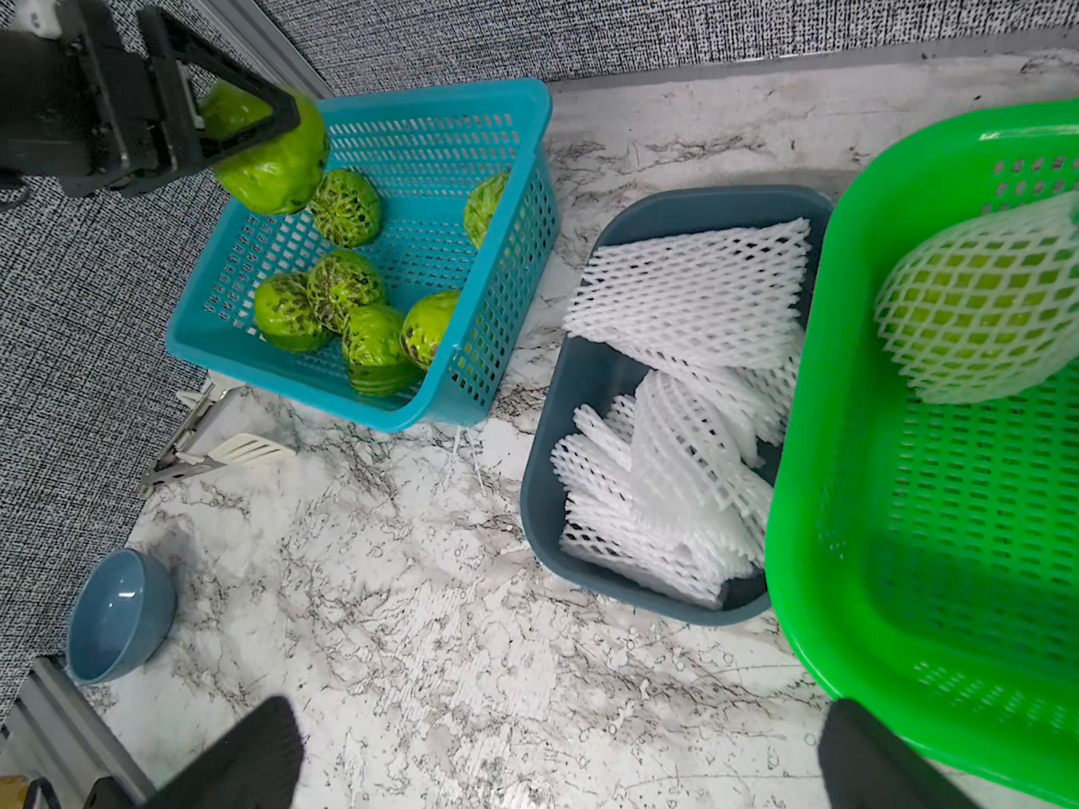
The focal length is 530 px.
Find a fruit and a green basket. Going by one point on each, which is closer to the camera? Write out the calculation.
Fruit: at (345, 201), depth ≈ 53.5 cm
Green basket: at (972, 607), depth ≈ 27.4 cm
Depths: 27.4 < 53.5
Closer: green basket
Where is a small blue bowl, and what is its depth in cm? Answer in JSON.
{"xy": [123, 613], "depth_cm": 55.8}
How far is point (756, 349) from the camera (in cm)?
28.4
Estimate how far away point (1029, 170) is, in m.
0.248
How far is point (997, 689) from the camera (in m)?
0.242
